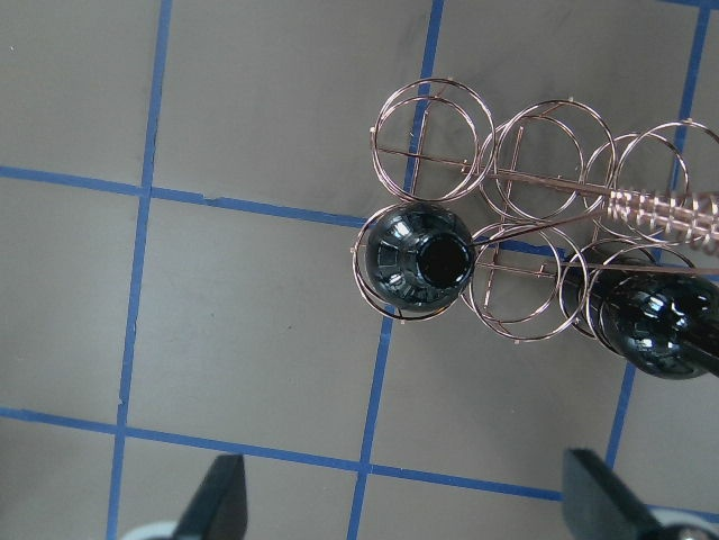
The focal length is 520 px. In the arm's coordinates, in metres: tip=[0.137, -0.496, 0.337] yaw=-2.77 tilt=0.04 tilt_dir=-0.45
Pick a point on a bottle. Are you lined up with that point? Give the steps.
Bottle: pixel (420, 250)
Spot straight below the gripper: (385, 309)
Offset right in the picture: about 0.014 m
Offset up in the picture: about 0.062 m
Picture right, in the arm's axes = (cos(yaw), sin(yaw)) = (cos(-2.77), sin(-2.77)) = (-0.932, -0.363)
Picture up, in the arm's axes = (-sin(yaw), cos(yaw)) = (0.363, -0.932)
Move = offset right * picture right + offset up * picture up = 0.014 * (-0.932, -0.363) + 0.062 * (0.363, -0.932) = (0.009, -0.063) m
Goal = tip + move = (0.137, -0.496) + (0.009, -0.063) = (0.146, -0.559) m
Length of the move = sqrt(0.009^2 + (-0.063)^2) = 0.064 m
Lined up (within 0.02 m)? 0.064 >= 0.02, so no
